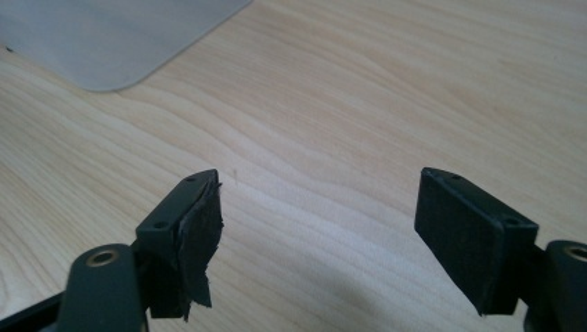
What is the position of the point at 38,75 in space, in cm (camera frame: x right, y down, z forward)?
(-17.0, -6.0, 19.9)

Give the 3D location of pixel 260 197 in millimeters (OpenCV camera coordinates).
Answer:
(-16, 16, 152)

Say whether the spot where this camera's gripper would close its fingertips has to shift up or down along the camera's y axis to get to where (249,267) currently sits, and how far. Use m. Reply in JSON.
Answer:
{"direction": "down", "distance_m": 0.039}

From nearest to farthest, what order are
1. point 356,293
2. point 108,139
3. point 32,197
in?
1. point 356,293
2. point 32,197
3. point 108,139

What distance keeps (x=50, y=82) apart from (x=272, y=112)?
0.485 ft

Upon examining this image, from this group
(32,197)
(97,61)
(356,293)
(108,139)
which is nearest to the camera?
(356,293)

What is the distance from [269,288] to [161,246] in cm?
7.7

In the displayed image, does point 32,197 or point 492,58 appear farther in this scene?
point 492,58

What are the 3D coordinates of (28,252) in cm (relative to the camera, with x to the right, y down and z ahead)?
(-11.9, 3.9, 13.4)

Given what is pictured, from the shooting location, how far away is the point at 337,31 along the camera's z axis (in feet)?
0.784

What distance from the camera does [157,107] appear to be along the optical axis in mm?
186

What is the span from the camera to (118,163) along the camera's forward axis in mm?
161

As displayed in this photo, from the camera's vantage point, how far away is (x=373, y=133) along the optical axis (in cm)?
18.1

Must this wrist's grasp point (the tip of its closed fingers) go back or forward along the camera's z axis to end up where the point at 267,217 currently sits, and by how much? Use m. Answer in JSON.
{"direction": "forward", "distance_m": 0.034}

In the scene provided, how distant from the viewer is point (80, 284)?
0.055m

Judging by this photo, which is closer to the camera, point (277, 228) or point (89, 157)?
point (277, 228)

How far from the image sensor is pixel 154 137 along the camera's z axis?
0.172m

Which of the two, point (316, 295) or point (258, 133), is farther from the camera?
point (258, 133)

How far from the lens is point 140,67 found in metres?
0.205

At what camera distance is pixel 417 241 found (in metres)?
0.144

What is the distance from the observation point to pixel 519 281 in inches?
2.59

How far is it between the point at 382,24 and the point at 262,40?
102 millimetres

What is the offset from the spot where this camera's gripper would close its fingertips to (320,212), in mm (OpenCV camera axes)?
(5, 17, 37)

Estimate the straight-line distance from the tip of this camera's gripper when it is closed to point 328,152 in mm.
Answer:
61

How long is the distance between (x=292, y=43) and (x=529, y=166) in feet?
0.572

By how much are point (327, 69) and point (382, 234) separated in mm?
122

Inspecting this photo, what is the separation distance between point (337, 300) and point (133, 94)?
0.171 meters
